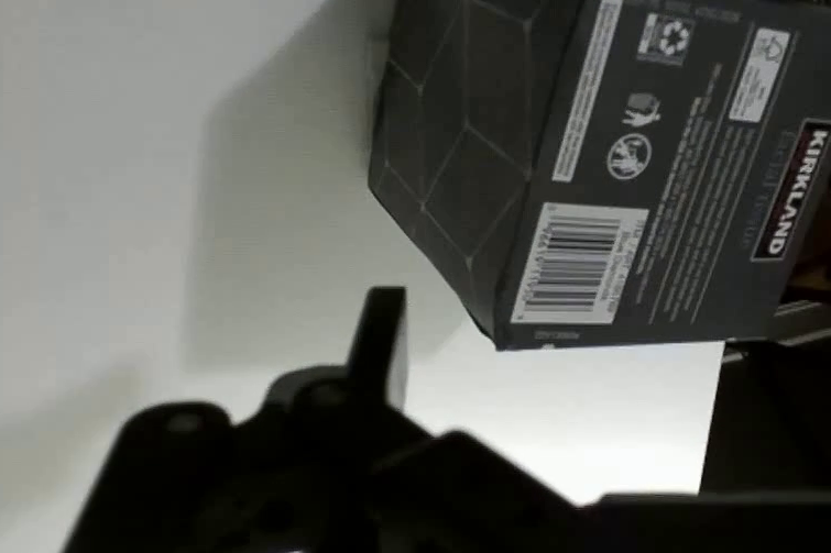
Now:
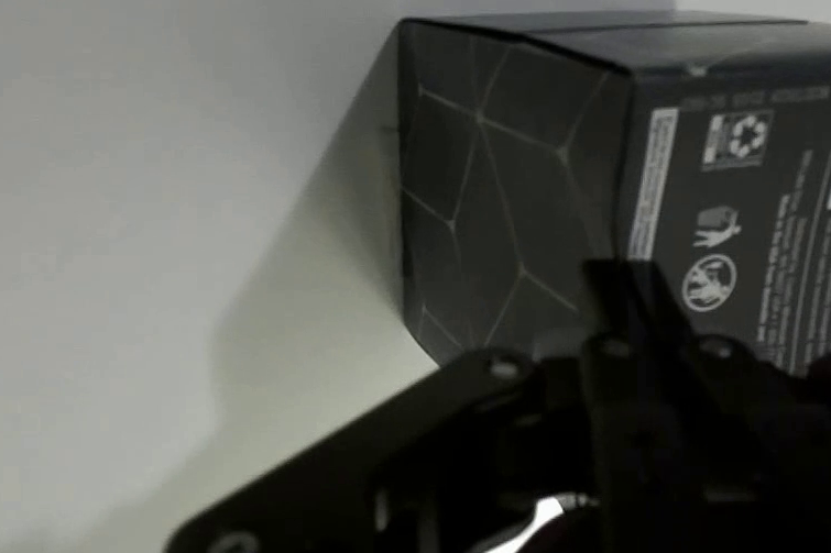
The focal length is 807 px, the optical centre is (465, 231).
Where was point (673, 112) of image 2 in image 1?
moved
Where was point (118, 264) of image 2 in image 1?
[26, 309]
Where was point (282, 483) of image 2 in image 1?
on the gripper
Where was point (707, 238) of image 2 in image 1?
moved
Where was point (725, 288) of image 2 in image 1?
moved
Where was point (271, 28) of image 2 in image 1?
[184, 162]
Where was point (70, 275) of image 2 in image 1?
out of view
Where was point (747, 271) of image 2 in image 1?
moved
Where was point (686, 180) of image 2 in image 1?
moved
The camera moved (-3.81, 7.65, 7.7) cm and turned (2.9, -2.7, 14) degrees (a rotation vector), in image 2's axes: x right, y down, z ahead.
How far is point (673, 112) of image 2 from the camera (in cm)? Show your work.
Match in image 1: it moved, so can't triangulate
Estimated depth ≈ 14.9 cm
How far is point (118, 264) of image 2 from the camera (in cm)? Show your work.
Match in image 1: (26, 309)
Lens distortion: small
Corrected for the turn = (26, 309) rotated by (-2.9, 2.7, -14) degrees = (106, 446)
Parallax in y = 446 - 264 = 182 px
Pixels from centre = 446 - 231 = 215 px
Depth = (focal length * move down - pixels from centre * move ahead) / parallax = (807 * 7.65 - 215 * 7.7) / 182 = (6173.55 - 1655.5) / 182 = 4518.05 / 182 = 24.8 cm
